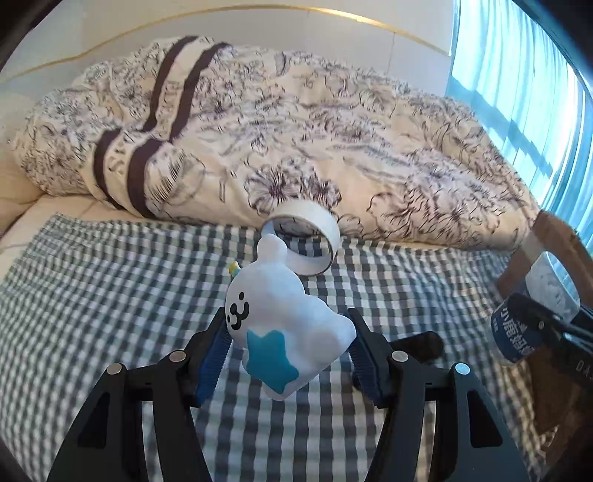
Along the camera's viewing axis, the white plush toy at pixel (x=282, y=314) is 84 mm out.
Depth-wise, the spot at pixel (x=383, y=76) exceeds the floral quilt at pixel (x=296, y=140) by 106 mm.
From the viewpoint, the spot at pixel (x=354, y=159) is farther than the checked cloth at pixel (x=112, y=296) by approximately 97 mm.
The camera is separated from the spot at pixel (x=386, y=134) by 383 mm.
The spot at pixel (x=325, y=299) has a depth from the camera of 225 mm.
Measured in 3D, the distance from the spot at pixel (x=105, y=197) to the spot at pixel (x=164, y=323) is 257 mm.
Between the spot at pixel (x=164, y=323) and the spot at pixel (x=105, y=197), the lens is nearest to the spot at pixel (x=164, y=323).
